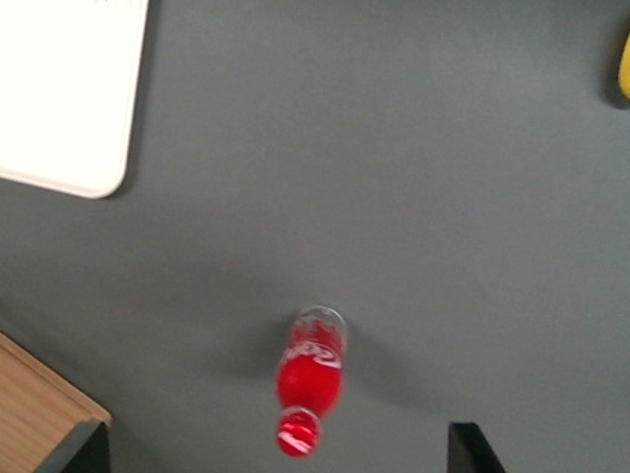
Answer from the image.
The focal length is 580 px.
bottle (x, y):
(310, 380)
